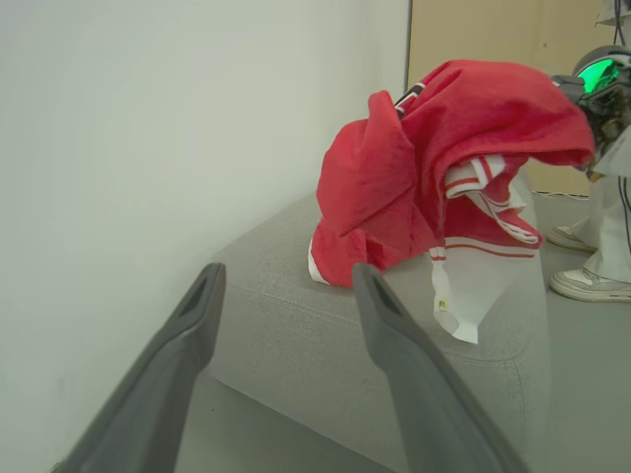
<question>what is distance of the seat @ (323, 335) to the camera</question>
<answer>around 43 centimeters</answer>
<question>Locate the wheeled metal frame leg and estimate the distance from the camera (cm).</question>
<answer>can't see any wheeled metal frame leg</answer>
